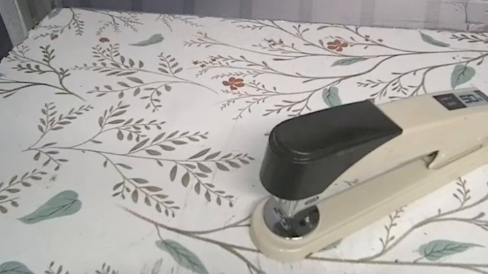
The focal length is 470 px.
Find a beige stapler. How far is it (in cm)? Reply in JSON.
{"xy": [404, 147], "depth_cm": 22.8}
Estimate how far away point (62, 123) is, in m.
0.311
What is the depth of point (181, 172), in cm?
27.4
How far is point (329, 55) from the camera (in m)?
0.360
